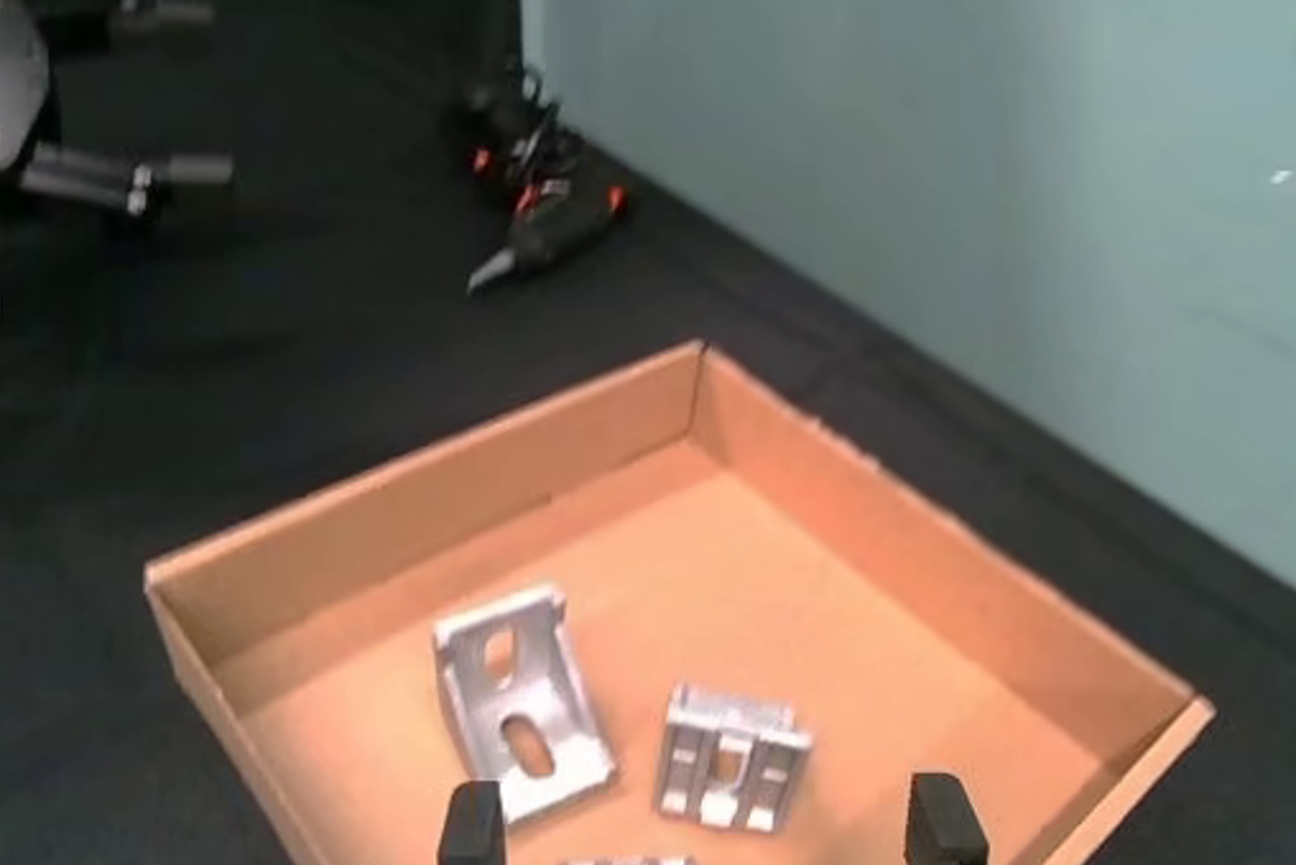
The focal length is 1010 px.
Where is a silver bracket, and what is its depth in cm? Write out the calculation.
Position in the image: (516, 705)
Edges: (488, 605), (551, 807)
Size in pixels = √((551 - 488)² + (807 - 605)²) = 212 px
Real size ≈ 5.5 cm
Distance from the camera = focal length × real size / size in pixels = 1010 × 5.5 / 212 = 26.2 cm
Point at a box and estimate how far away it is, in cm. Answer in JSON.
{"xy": [730, 552], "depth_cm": 34.7}
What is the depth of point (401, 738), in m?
0.276
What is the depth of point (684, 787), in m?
0.259
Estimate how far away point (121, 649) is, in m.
0.288
